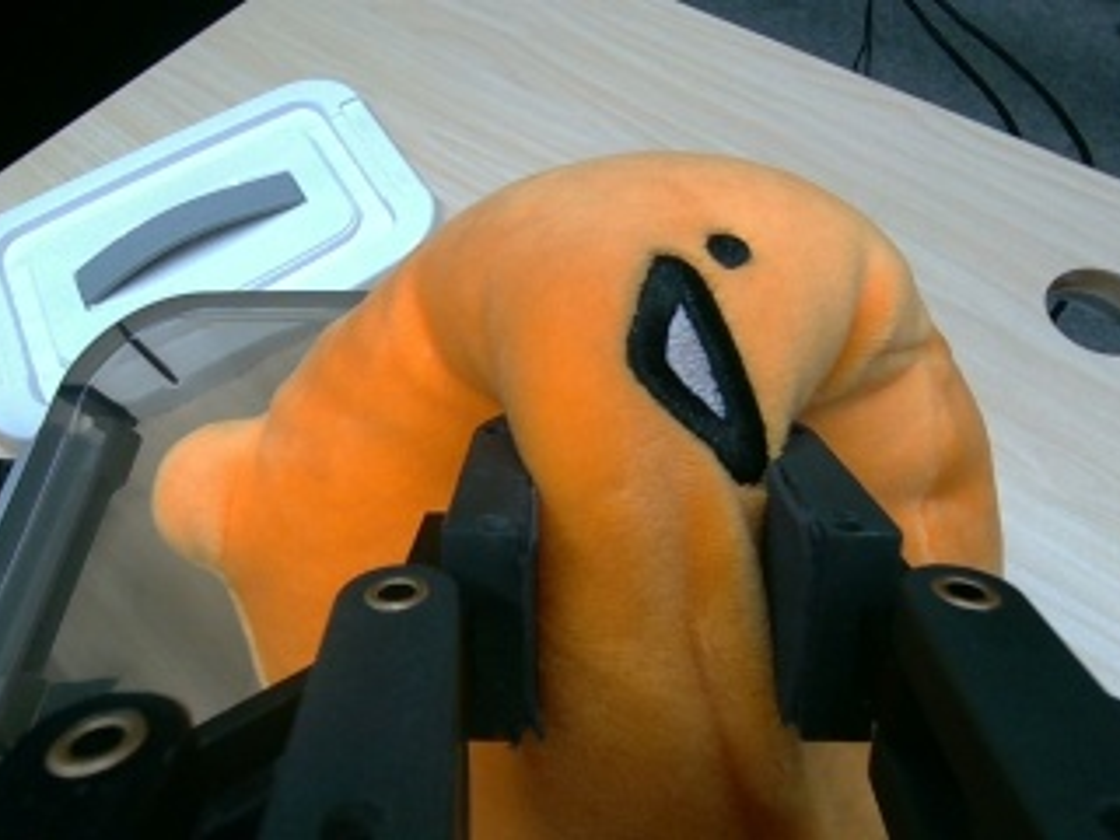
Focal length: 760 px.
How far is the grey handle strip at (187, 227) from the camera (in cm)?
40.4
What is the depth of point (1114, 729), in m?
0.053
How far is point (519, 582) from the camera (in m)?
0.074
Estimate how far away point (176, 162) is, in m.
0.446
